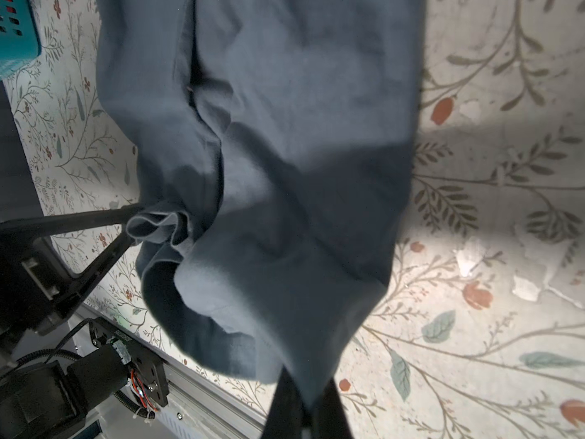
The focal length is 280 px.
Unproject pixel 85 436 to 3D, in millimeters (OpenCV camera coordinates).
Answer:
(-485, 480, 709)

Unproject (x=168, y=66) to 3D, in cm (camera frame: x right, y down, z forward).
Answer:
(-8.1, -9.5, 18.7)

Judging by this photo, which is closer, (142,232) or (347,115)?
(347,115)

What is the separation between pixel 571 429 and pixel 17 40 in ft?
1.814

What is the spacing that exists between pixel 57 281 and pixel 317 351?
188 mm

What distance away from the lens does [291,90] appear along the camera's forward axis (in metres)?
0.134

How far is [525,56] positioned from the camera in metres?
0.094

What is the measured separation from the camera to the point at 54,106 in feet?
1.223

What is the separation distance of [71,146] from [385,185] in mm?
412

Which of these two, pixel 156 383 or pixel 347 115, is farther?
pixel 156 383

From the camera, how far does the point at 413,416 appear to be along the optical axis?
164 millimetres

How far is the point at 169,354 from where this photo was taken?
356 mm

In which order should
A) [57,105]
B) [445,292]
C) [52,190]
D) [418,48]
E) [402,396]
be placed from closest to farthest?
1. [418,48]
2. [445,292]
3. [402,396]
4. [57,105]
5. [52,190]

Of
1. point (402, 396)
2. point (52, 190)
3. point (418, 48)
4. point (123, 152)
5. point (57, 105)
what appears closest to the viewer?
point (418, 48)

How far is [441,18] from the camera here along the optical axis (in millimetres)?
106

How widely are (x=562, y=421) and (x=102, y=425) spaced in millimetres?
879

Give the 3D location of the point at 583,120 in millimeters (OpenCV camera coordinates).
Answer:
(101, -32, 90)

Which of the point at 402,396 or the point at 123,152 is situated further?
the point at 123,152

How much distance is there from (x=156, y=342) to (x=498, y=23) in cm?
42.5

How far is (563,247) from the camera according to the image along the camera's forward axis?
0.335 ft

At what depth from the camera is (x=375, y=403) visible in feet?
0.588

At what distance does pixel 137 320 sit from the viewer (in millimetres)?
390

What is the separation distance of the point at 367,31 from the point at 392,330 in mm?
143
